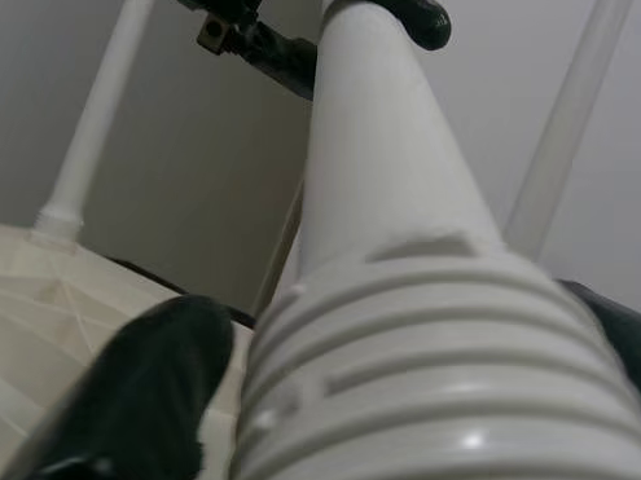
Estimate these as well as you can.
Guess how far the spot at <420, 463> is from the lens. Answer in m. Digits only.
0.052
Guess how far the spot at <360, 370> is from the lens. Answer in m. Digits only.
0.060
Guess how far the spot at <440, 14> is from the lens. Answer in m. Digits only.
0.201
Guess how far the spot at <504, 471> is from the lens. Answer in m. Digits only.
0.052
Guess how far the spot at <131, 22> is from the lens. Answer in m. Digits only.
0.603
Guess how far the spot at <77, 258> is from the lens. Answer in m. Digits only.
0.593
